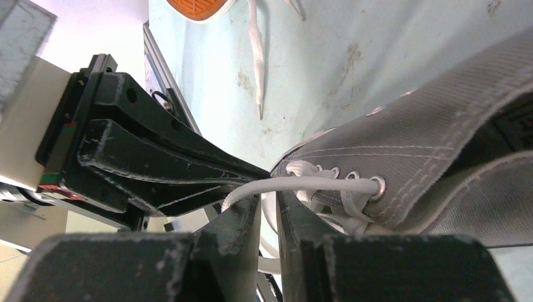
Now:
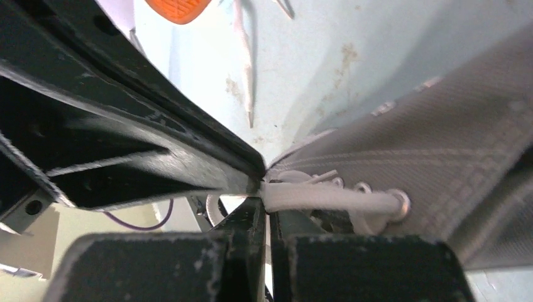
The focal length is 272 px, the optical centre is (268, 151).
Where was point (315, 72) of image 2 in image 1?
[322, 69]
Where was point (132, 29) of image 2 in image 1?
[146, 23]
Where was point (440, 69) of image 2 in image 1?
[432, 69]
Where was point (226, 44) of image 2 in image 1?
[240, 40]
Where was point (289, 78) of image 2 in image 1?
[298, 74]
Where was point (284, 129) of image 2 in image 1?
[292, 121]
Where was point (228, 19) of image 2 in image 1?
[242, 17]
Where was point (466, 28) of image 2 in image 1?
[455, 34]
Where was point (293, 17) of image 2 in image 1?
[304, 18]
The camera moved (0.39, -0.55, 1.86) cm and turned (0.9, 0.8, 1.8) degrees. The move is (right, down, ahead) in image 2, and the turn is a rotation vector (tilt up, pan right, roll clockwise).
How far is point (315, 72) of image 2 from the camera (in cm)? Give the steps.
Match in image 1: (322, 69)
Lens distortion: small
Without the rotation = (322, 69) rotated by (-0.9, -0.8, -1.8) degrees = (315, 72)
Disparity in x = 315 - 315 = 0 px, too small to triangulate
Estimated depth ~ 17.5 cm
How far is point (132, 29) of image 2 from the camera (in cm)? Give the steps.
Match in image 1: (146, 23)
Lens distortion: small
Without the rotation = (146, 23) rotated by (-0.9, -0.8, -1.8) degrees = (138, 31)
Disparity in x = 138 - 132 = 6 px, too small to triangulate
Estimated depth ~ 60.1 cm
